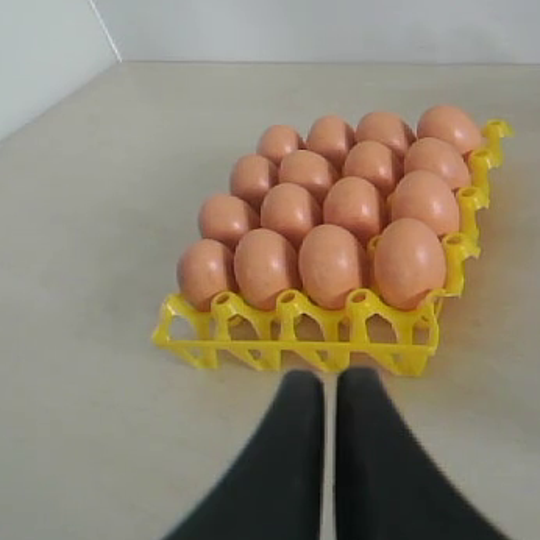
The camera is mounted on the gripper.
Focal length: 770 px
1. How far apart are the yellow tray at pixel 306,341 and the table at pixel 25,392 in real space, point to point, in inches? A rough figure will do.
9 inches
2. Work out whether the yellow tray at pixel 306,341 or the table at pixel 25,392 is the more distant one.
The table
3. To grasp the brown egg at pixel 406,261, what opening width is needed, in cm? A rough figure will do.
4 centimetres
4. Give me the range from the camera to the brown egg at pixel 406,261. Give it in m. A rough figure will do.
0.45 metres
